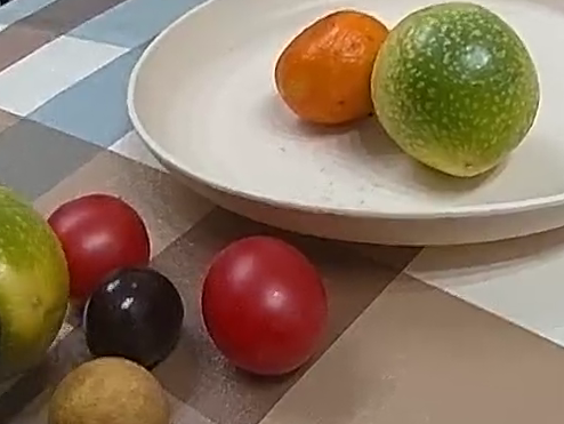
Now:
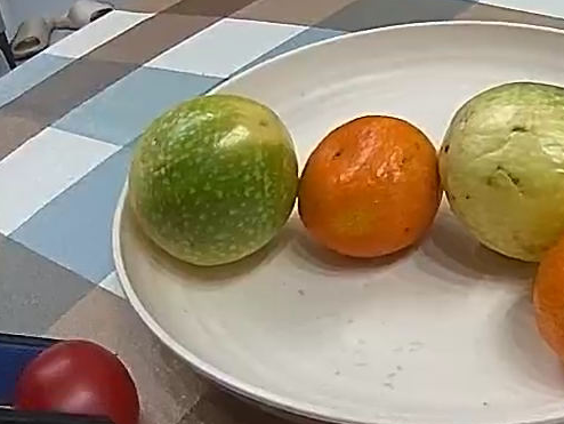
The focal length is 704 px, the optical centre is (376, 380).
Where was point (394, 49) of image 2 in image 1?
out of view
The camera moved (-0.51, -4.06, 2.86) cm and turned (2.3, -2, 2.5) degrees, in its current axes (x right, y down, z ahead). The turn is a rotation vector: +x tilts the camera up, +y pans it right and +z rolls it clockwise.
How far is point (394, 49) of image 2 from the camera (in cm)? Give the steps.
In image 1: out of view, so can't triangulate
Depth: about 25.7 cm
